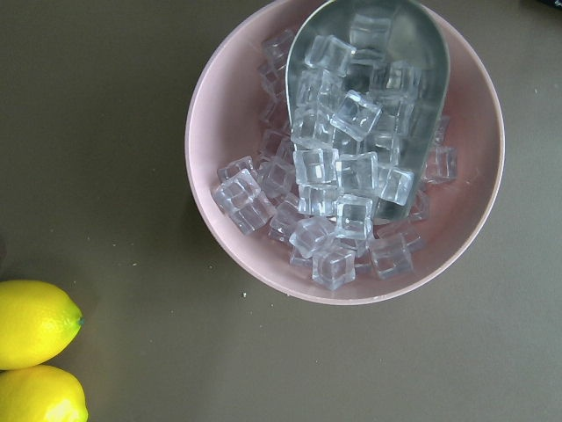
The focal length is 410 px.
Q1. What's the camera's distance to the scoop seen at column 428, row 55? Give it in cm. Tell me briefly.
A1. Looks like 25.1 cm.

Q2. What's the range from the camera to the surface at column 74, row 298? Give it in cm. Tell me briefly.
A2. Somewhere near 35.5 cm.

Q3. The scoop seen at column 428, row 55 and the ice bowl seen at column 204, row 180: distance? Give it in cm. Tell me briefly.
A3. ~16.5 cm

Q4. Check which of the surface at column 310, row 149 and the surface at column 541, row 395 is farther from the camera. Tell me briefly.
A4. Looks like the surface at column 541, row 395.

